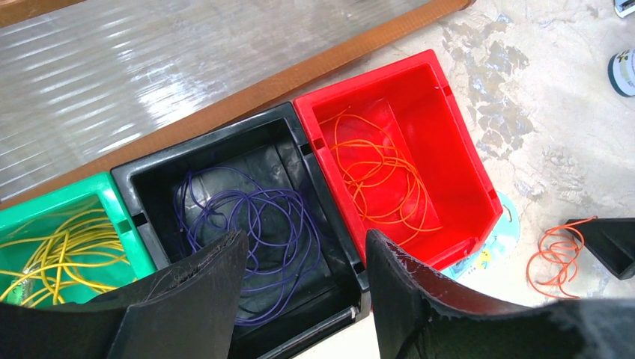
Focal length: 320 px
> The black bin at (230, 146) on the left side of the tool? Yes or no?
Yes.
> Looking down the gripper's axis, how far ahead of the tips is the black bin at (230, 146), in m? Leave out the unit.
0.092
